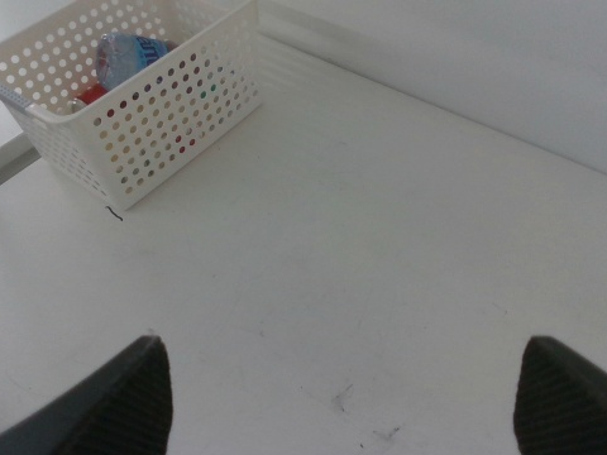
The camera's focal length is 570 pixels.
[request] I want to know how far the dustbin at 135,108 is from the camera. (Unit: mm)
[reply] About 565mm.
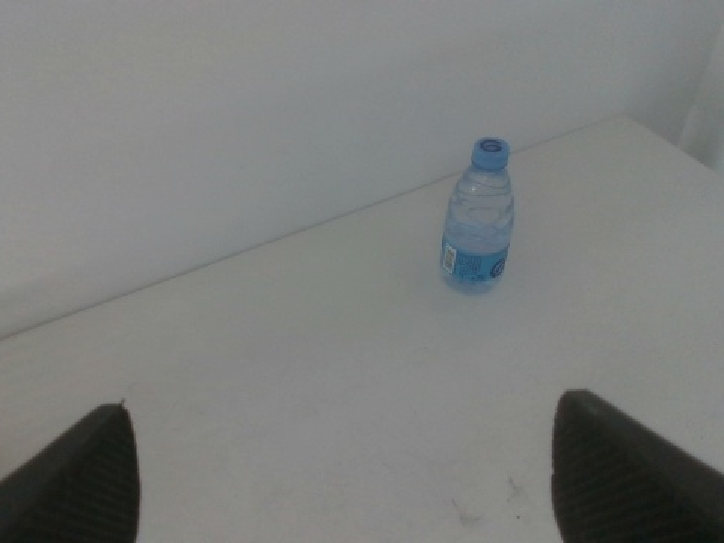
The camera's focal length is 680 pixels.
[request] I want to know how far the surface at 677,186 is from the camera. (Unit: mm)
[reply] About 825mm.
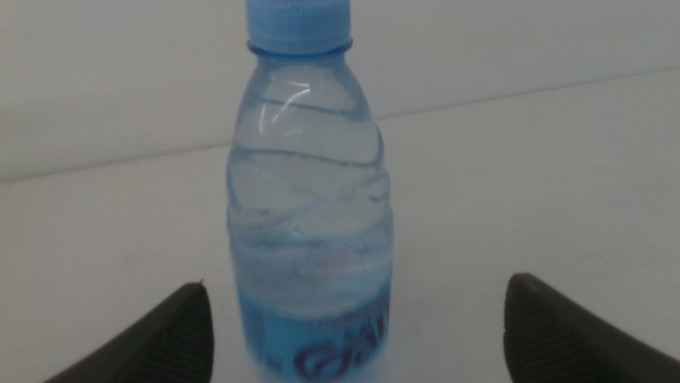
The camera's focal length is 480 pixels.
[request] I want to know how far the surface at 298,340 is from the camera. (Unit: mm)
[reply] About 223mm.
